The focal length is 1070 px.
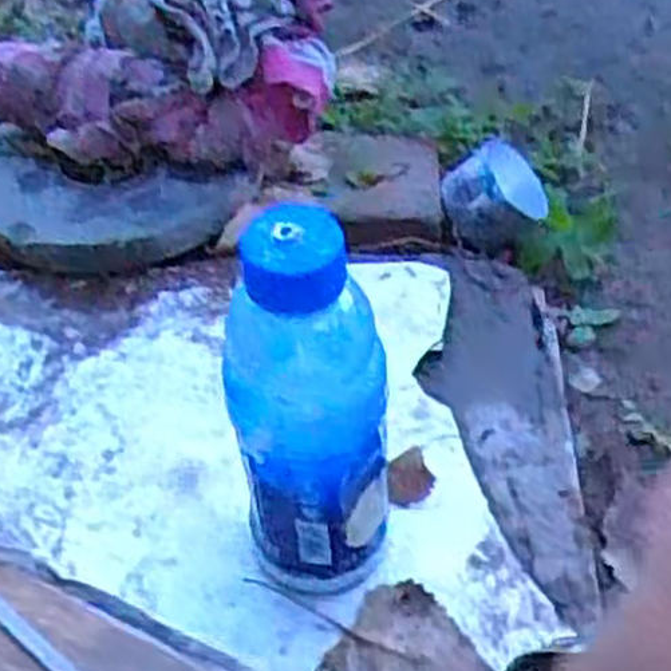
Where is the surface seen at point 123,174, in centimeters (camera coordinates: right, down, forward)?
(-14.6, -11.1, 73.9)

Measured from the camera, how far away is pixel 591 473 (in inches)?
25.68

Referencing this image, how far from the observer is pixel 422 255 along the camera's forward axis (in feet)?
2.337

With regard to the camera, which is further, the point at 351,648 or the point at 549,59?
the point at 549,59

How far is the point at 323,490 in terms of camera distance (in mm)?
473

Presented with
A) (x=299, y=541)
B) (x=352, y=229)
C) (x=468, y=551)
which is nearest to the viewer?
(x=299, y=541)

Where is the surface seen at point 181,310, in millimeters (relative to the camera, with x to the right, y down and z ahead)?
(-98, -16, 682)

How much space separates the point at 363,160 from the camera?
783mm

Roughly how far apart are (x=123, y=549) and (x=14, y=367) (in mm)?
158

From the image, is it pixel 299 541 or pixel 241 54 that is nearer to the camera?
pixel 299 541

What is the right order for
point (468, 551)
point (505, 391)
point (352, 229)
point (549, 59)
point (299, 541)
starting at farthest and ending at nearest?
point (549, 59) → point (352, 229) → point (505, 391) → point (468, 551) → point (299, 541)

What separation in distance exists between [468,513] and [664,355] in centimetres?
23.7

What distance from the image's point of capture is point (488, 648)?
51.4cm

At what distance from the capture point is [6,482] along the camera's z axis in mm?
597

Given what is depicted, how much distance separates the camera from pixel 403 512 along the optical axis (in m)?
0.562

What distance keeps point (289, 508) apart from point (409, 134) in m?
0.441

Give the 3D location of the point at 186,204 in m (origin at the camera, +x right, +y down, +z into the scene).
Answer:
(-0.100, -0.088, 0.719)

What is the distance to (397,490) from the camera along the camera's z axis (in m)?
0.576

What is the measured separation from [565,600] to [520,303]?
218mm

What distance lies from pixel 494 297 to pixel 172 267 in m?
0.212

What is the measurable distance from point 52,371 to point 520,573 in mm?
306

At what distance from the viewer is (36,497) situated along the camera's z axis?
0.588 metres

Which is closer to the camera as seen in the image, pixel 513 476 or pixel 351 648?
pixel 351 648
